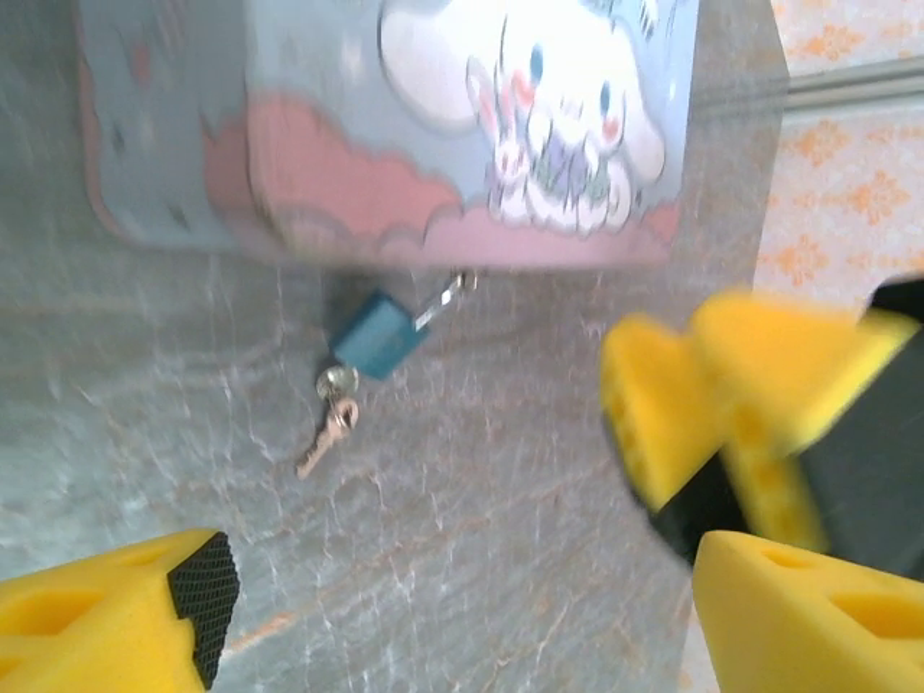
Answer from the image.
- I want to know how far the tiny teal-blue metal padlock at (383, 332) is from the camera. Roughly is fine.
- 0.18 meters.
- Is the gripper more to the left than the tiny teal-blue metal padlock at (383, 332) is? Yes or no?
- No.
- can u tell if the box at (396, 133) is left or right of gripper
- Left.
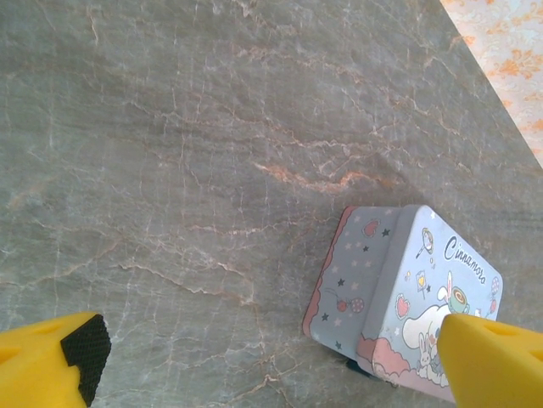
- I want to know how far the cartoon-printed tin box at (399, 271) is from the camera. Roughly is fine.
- 0.23 meters.
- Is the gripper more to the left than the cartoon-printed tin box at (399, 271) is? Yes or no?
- Yes.
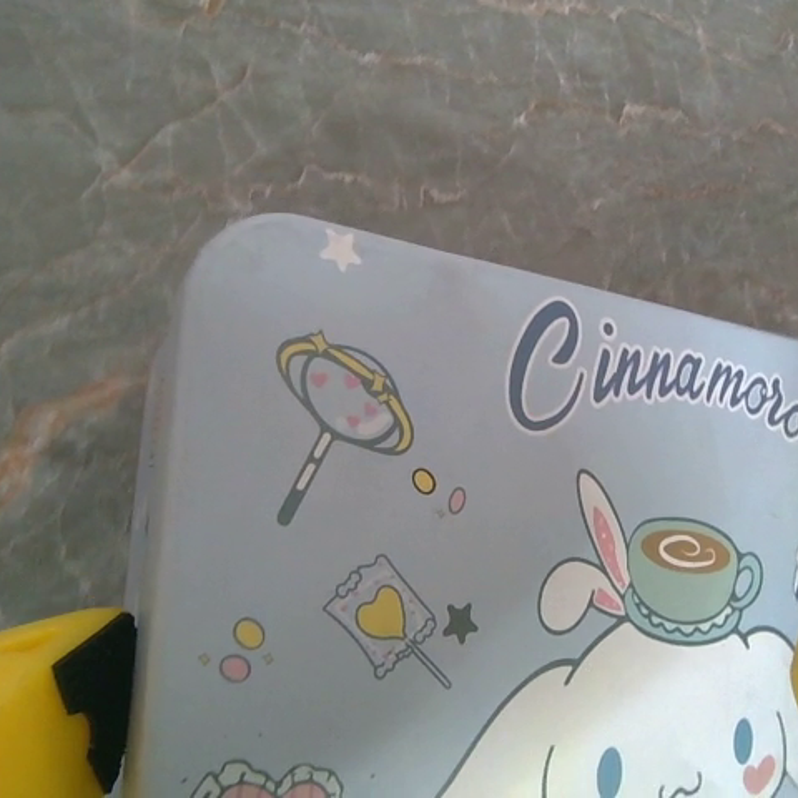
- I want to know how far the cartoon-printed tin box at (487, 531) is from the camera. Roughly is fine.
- 0.10 meters.
